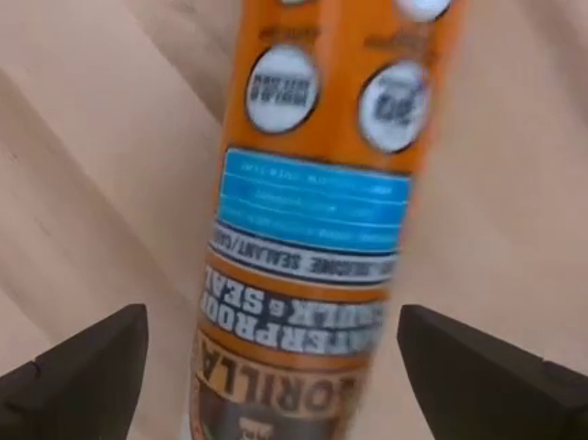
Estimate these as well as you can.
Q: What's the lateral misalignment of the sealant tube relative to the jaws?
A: right by 5 mm
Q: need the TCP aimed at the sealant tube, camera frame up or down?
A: up
